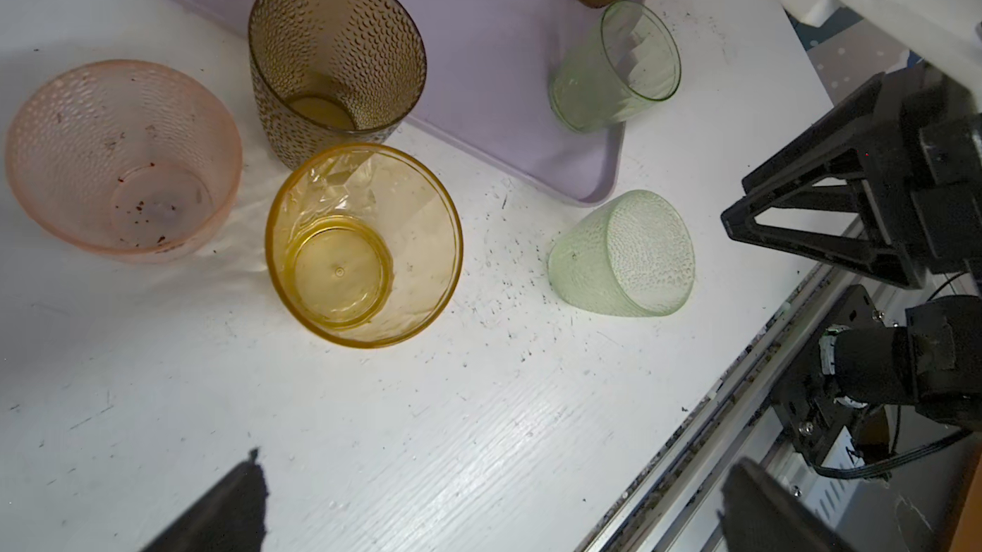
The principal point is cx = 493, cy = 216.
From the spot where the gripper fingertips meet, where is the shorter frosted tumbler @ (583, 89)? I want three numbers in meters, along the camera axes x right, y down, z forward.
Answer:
(0.065, -0.131, 0.249)
